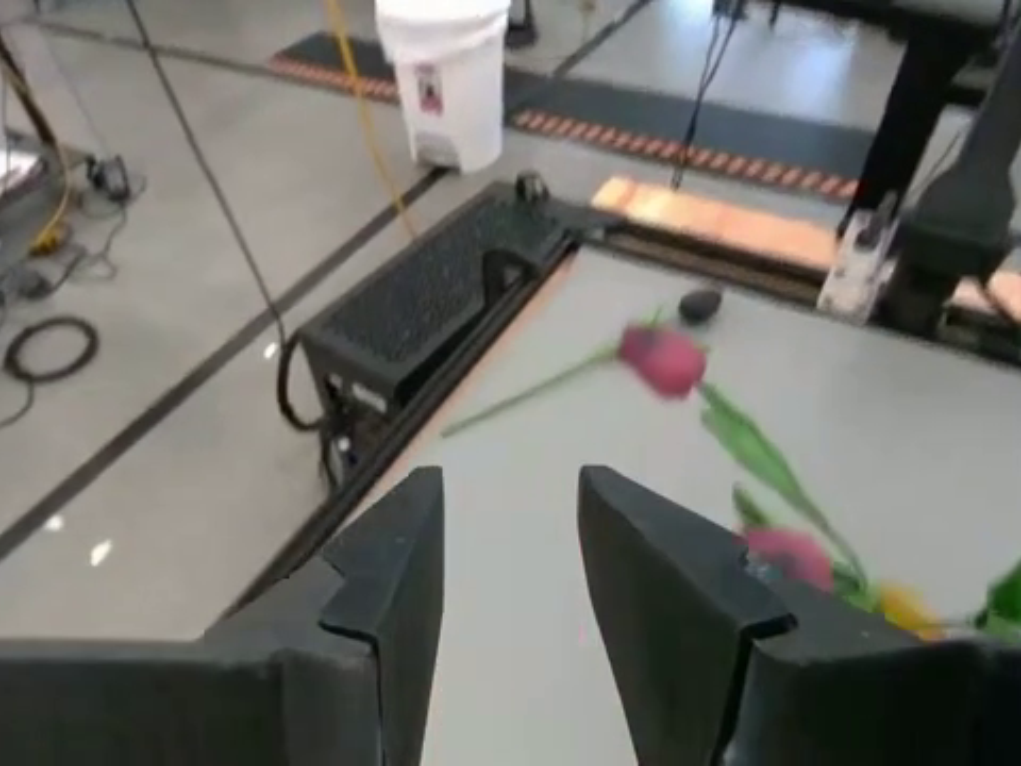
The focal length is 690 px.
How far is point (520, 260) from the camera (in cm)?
79.8
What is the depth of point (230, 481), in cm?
172.4
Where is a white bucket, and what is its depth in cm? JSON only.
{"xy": [443, 79], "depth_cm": 236.2}
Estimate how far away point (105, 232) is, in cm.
261.0
